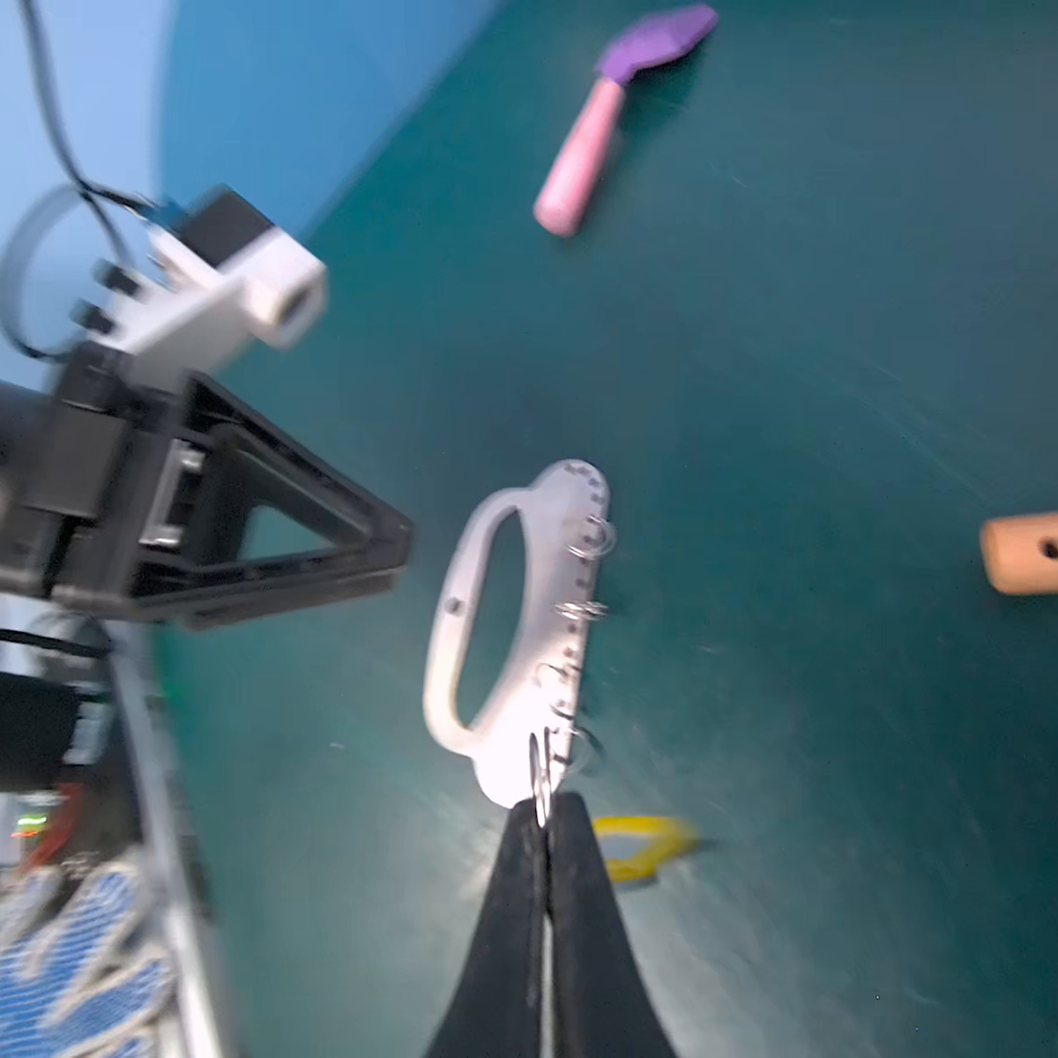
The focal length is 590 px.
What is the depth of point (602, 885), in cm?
7.4
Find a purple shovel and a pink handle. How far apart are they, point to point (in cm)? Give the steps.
Purple shovel: pixel (660, 38), depth ≈ 40.9 cm
Pink handle: pixel (572, 178), depth ≈ 37.5 cm
Offset in the image plane ≈ 12.3 cm
Depth offset = 40.9 - 37.5 = 3.4 cm
Straight-line distance = sqrt(offset in the image plane^2 + depth offset^2) = sqrt(12.3^2 + 3.4^2) = 12.8 cm
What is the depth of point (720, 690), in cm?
22.7
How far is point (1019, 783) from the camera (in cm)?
17.7
